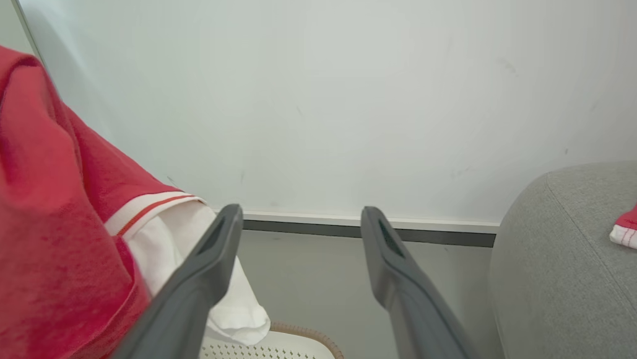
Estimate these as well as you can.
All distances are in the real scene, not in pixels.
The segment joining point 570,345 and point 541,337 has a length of 5.0 cm.
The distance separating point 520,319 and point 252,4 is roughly 71.8 cm.
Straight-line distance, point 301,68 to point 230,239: 64.2 cm.
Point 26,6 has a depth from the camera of 76.4 cm.
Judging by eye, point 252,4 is 64.1 cm from the camera.
